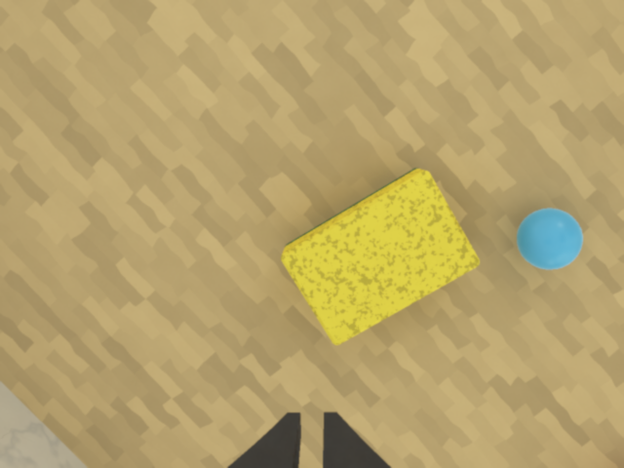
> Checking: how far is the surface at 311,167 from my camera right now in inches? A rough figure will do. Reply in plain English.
I'd estimate 15 inches.
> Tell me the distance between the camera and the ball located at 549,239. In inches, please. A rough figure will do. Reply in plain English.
Close to 13 inches.
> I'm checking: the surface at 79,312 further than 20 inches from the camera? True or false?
false
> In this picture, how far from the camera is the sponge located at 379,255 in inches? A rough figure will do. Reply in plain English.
Around 13 inches.
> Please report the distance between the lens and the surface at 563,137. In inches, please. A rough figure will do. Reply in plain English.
Maybe 14 inches.
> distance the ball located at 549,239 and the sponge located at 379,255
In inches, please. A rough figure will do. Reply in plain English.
I'd say 4 inches.
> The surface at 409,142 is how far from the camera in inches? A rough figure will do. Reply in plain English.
The surface at 409,142 sits about 14 inches away.
